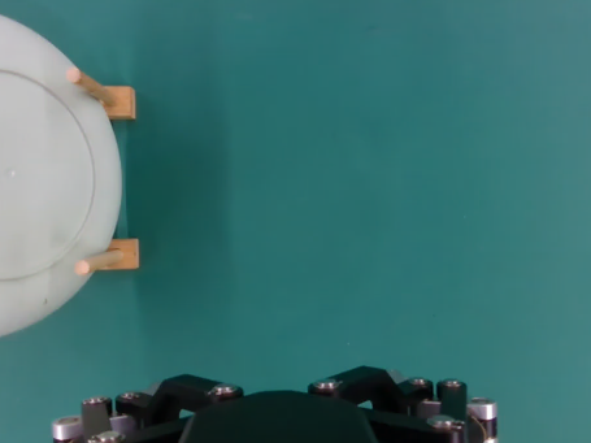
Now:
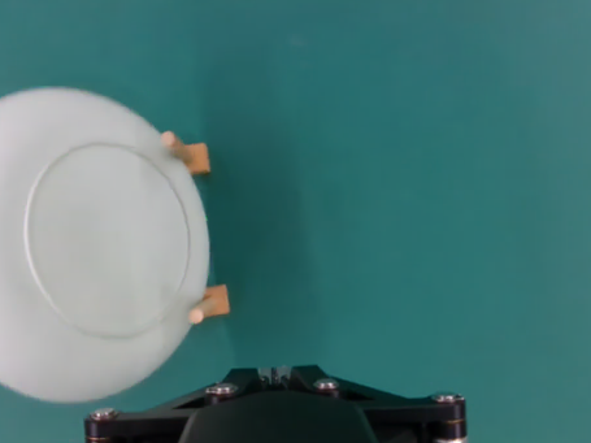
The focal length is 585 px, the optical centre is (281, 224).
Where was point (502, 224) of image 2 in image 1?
[416, 170]
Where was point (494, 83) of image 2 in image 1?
[402, 24]
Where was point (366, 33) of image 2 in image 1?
out of view
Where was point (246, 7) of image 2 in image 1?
out of view
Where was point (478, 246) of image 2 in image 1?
[394, 194]
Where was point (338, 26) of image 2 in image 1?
out of view
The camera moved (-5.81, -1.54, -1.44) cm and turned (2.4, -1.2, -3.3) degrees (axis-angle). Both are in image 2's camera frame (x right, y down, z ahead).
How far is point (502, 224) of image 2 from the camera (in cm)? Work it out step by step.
Match in image 1: (416, 170)
Lens distortion: small
Without the rotation = (416, 170) rotated by (-2.4, 1.2, 3.3) degrees = (431, 203)
Parallax in x = 431 - 502 = -71 px
Pixels from centre = 431 - 281 = 150 px
Depth = (focal length · move right - pixels from centre · move ahead) / parallax = (585 · (-5.81) - 150 · (-1.44)) / (-71) = (-3398.85 - (-216)) / (-71) = -3182.85 / (-71) = 44.8 cm
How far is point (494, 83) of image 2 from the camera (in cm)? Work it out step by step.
Match in image 1: (402, 24)
Lens distortion: small
Without the rotation = (402, 24) rotated by (-2.4, 1.2, 3.3) degrees = (424, 58)
Parallax in x = 424 - 494 = -70 px
Pixels from centre = 424 - 281 = 143 px
Depth = (focal length · move right - pixels from centre · move ahead) / parallax = (585 · (-5.81) - 143 · (-1.44)) / (-70) = (-3398.85 - (-205.92)) / (-70) = -3192.93 / (-70) = 45.6 cm
